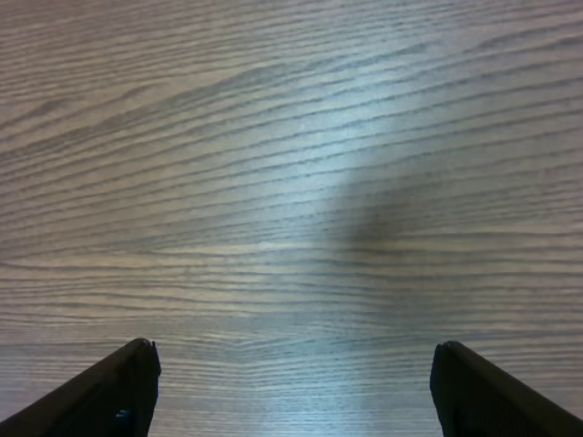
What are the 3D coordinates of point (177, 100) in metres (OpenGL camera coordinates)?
(-0.080, 0.084, -0.278)

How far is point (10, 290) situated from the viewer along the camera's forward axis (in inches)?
12.95

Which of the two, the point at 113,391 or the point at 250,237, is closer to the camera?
the point at 113,391

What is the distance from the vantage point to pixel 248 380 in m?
0.302

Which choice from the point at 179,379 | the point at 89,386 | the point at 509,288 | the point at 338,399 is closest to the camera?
the point at 89,386

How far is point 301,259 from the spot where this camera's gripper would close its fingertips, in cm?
18.4

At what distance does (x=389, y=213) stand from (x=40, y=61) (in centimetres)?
27.9

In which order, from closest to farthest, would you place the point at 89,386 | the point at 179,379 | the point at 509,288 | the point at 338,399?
the point at 89,386 → the point at 509,288 → the point at 338,399 → the point at 179,379

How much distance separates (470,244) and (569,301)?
7.2 centimetres

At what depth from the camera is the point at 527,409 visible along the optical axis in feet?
0.197

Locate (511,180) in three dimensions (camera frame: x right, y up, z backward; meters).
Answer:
(0.139, 0.024, -0.246)

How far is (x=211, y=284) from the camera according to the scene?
0.295 metres

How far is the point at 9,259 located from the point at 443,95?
1.170 ft

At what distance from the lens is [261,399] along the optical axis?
30.2cm

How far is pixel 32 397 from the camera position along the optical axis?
0.342 m

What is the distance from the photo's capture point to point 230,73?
0.268 meters

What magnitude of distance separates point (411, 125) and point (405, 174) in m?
0.031

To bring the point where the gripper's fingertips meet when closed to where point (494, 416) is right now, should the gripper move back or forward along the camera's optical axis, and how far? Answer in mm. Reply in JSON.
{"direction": "back", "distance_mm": 28}

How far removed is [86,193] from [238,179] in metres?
0.122

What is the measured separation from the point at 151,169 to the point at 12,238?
13.9cm

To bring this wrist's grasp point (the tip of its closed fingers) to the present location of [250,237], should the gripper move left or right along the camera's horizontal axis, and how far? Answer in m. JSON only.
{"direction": "left", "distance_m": 0.029}

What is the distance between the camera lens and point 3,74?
300mm

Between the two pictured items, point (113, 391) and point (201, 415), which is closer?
point (113, 391)

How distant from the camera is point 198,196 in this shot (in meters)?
0.286

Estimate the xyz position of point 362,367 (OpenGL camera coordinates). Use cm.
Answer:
(5.1, -10.7, -28.3)

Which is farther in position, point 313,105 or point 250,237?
point 250,237

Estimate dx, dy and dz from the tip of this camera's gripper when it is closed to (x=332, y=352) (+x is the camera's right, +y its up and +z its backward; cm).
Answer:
(2.9, -6.3, -19.1)
